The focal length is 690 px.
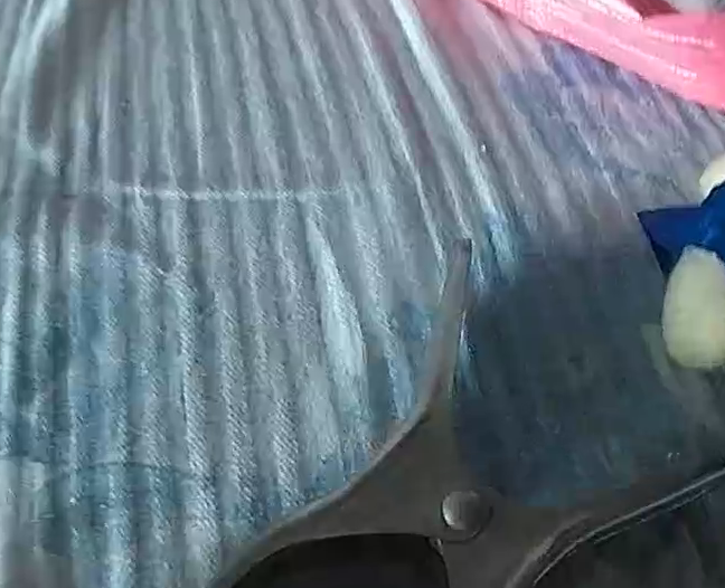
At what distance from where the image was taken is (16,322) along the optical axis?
0.486 feet

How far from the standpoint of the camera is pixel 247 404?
137 mm

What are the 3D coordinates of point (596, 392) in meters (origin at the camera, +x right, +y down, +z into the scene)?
(0.050, 0.020, 0.140)

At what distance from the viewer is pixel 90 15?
8.52 inches

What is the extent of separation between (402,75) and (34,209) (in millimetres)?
108

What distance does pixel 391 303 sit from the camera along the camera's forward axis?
0.150 meters

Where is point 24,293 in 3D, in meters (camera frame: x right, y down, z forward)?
(-0.081, -0.003, 0.152)

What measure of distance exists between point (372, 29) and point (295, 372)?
4.77 inches

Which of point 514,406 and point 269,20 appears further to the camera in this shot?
point 269,20

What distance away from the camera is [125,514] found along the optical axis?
124mm

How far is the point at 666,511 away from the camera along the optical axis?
4.87 inches

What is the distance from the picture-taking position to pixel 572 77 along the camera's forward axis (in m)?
0.197

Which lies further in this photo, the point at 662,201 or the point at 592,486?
the point at 662,201

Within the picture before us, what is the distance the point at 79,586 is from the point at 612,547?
105 mm

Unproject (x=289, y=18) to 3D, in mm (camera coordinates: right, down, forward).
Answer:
(-22, -90, 210)

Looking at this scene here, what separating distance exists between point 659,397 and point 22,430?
0.139 m

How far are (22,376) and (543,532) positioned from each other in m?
0.114

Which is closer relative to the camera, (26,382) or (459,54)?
(26,382)

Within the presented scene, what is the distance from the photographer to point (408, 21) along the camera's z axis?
208 millimetres

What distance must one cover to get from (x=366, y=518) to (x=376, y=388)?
0.122ft

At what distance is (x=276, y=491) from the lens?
5.00 inches
